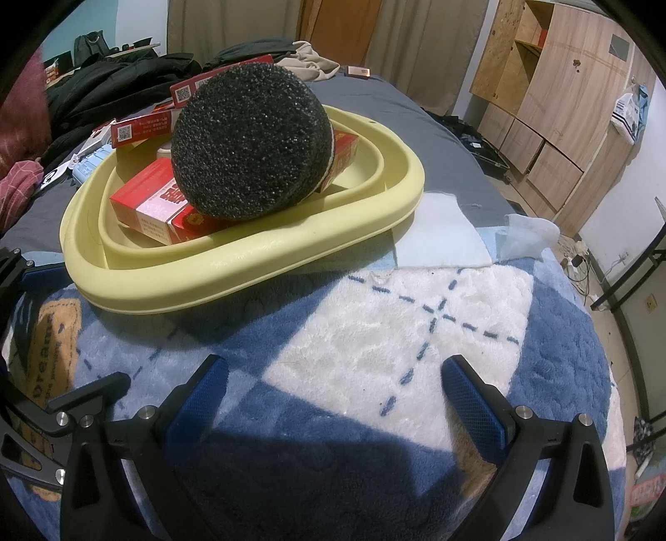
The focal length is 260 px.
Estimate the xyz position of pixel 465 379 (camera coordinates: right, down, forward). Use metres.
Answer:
(0.054, 0.041, 0.098)

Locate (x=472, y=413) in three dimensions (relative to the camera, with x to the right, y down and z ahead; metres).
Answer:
(0.054, 0.053, 0.087)

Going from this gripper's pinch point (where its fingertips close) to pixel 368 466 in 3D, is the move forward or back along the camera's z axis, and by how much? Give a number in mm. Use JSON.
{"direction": "back", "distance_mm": 39}

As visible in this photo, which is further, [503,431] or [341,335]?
[341,335]

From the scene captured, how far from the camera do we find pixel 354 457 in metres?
0.09

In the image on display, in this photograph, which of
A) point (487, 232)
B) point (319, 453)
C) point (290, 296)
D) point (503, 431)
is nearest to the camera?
point (503, 431)

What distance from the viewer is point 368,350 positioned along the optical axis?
0.395 feet

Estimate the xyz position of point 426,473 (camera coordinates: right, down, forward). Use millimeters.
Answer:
(38, 85, 88)

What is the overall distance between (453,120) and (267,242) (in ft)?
6.63

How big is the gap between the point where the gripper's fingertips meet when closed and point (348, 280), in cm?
4.0

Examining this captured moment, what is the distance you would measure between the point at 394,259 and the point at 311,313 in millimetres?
61

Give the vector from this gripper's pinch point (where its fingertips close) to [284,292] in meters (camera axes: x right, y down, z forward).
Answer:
(-0.031, -0.032, 0.002)

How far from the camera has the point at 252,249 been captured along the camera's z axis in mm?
93

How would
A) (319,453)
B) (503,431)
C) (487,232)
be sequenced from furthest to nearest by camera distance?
1. (487,232)
2. (319,453)
3. (503,431)

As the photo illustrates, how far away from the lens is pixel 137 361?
9.8 centimetres

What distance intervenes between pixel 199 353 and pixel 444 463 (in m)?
0.13

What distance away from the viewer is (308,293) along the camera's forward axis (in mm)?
133

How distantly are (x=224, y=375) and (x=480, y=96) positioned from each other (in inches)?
78.60

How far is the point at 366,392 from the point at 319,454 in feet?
0.12

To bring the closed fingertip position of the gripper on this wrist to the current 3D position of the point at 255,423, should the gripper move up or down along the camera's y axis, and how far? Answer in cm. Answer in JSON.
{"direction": "down", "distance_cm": 2.4}

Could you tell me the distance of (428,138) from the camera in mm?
269

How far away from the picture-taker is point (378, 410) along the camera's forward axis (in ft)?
0.34

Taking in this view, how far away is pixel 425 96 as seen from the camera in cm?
138.6

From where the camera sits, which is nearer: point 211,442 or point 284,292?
point 211,442

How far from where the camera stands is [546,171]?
107.5 cm

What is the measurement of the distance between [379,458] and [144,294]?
118 mm

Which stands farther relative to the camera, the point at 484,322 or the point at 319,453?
the point at 484,322
